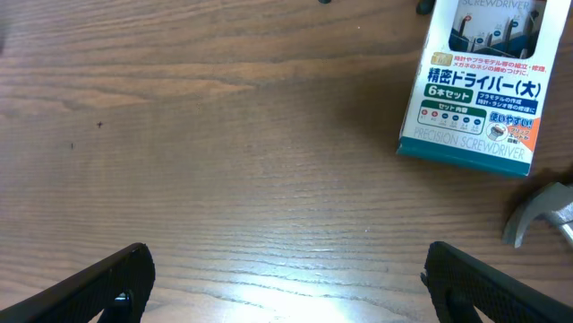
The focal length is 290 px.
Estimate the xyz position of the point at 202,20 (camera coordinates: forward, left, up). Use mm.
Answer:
(267, 75, 129)

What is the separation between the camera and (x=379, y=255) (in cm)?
20.9

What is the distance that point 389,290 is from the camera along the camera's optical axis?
0.205 metres

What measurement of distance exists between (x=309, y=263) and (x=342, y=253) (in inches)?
1.03

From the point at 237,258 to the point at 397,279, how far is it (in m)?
0.121

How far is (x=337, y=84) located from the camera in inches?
9.07

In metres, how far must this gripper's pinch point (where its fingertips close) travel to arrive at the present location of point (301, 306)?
0.146

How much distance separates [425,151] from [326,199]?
0.078 meters

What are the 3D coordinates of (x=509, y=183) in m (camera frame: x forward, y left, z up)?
(0.194, -0.153, -0.016)

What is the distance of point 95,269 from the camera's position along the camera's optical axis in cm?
7.2

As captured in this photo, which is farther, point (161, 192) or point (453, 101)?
point (161, 192)

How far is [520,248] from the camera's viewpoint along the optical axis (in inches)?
7.43

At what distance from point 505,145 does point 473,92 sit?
3.8 centimetres

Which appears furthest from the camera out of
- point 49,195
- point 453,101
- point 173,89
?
point 49,195

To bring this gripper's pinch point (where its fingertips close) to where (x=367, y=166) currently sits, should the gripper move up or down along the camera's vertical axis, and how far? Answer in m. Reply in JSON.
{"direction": "up", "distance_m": 0.030}

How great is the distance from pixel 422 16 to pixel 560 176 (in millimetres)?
145

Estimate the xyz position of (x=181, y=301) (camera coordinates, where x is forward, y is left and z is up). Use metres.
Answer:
(0.242, 0.086, -0.118)

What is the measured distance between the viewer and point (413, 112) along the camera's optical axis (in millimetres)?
194

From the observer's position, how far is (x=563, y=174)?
0.188 m

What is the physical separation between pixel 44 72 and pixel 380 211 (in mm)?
367

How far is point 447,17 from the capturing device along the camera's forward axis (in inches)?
7.68

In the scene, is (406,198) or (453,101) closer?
(453,101)

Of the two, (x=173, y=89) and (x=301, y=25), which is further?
(x=173, y=89)

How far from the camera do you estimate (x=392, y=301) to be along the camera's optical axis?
20.4 cm

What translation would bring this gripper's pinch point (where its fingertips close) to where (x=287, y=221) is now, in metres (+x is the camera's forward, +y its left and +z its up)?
(0.133, -0.003, -0.013)

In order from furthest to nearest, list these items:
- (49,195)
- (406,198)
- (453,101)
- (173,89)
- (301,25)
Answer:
(49,195) → (173,89) → (301,25) → (406,198) → (453,101)

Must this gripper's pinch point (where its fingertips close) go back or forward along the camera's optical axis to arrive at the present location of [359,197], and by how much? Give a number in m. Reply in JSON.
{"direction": "forward", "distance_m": 0.122}
